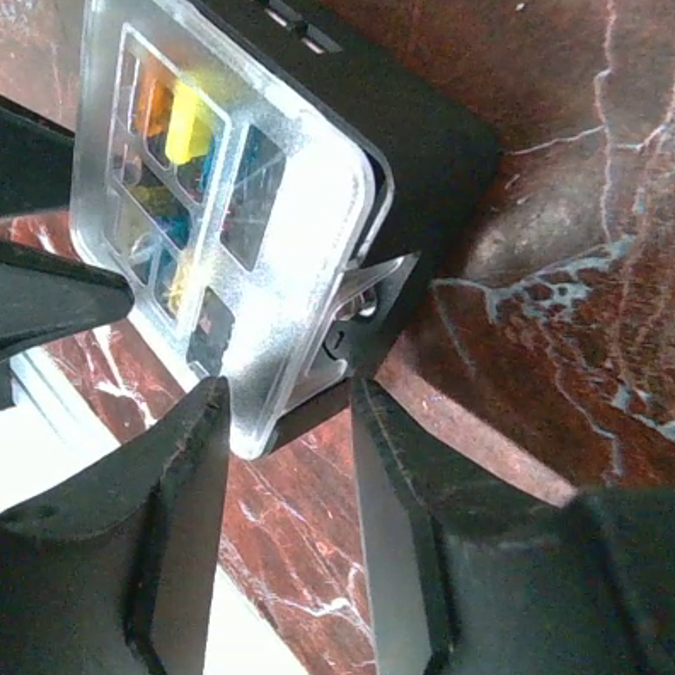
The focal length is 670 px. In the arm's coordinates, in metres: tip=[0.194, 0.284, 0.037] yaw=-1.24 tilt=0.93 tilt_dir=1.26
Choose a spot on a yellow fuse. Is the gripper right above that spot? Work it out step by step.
Yellow fuse: at (186, 133)
Where the gripper would land: (270, 389)
Offset right in the picture ≈ -0.015 m
Offset up in the picture ≈ 0.055 m
Picture right, in the arm's axes = (cos(yaw), sin(yaw)) = (cos(-1.24), sin(-1.24)) = (0.325, -0.946)
Picture up, in the arm's axes = (-sin(yaw), cos(yaw)) = (0.946, 0.325)
Move = offset right × picture right + offset up × picture up = -0.015 × (0.325, -0.946) + 0.055 × (0.946, 0.325) = (0.047, 0.032) m
New position = tip + move = (0.194, 0.284) + (0.047, 0.032) = (0.241, 0.316) m
Distance to move = √(0.047² + 0.032²) = 0.057 m
Lined up (within 0.02 m)? 0.057 ≥ 0.02, so no
